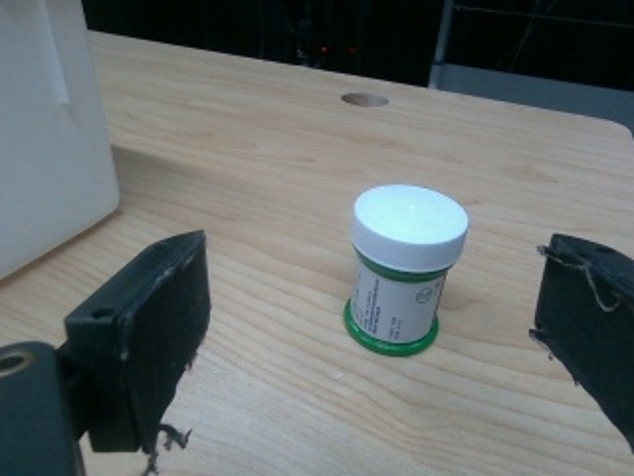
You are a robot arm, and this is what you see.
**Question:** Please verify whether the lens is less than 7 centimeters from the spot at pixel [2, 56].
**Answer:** no

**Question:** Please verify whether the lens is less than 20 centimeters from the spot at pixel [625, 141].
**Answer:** no

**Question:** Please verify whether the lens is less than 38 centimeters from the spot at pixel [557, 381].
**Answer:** yes

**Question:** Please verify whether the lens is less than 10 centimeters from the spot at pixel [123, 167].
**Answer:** no

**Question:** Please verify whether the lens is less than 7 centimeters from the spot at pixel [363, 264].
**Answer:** no

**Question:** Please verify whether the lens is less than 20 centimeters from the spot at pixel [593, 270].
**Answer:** yes

